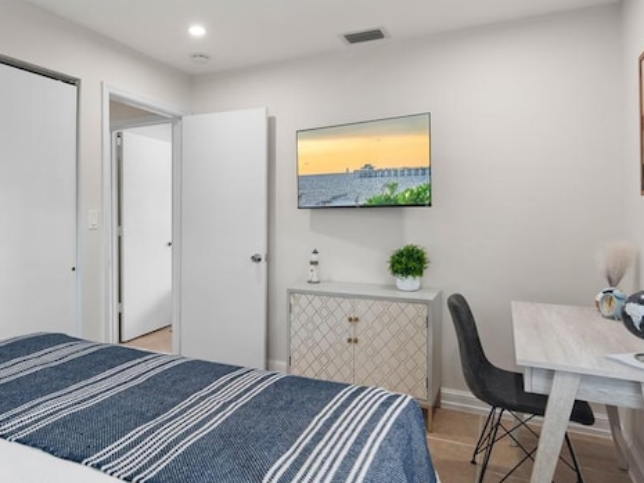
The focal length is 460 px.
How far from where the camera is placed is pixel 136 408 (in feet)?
4.32

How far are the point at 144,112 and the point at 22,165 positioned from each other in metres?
1.69

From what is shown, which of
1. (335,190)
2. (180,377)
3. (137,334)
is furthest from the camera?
(137,334)

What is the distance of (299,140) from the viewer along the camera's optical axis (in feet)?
11.3

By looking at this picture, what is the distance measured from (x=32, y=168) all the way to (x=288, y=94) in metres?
1.88

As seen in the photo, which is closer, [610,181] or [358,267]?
[610,181]

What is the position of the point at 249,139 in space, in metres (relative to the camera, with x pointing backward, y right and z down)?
(-3.49, -0.56, -0.79)

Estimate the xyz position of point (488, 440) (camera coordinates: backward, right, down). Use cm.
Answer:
(-265, 93, 112)

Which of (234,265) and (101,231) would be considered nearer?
(101,231)

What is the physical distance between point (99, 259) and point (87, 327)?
451 millimetres

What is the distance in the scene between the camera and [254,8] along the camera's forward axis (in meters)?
2.67

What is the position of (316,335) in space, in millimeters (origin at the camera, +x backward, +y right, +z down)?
(-3130, -42, 639)

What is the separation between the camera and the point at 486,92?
118 inches

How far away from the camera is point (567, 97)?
2.80 m

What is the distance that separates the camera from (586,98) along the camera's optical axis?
9.07 ft

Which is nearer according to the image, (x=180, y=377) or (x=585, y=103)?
(x=180, y=377)

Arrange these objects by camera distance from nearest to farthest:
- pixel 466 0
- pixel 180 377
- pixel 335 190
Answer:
pixel 180 377, pixel 466 0, pixel 335 190

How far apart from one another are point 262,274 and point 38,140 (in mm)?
1741

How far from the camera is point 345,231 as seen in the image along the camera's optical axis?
3.41 m

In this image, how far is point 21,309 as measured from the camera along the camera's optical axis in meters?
2.57

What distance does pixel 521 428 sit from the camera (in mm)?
2867

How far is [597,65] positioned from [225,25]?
227 cm

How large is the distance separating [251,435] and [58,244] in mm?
2198
